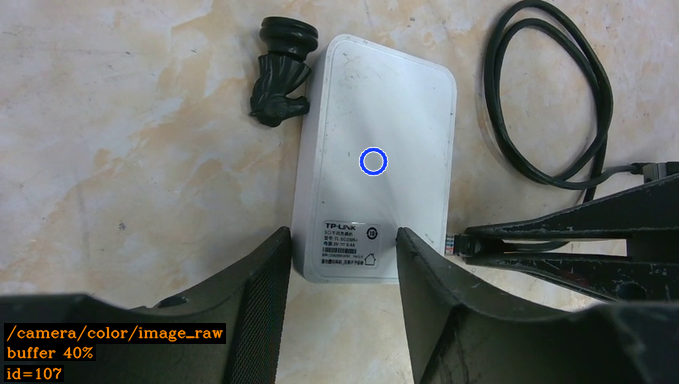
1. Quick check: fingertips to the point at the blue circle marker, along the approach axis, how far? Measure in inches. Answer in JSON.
{"result_in": 0.9}
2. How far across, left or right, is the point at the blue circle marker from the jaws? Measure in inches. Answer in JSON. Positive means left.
{"left_in": -0.5}
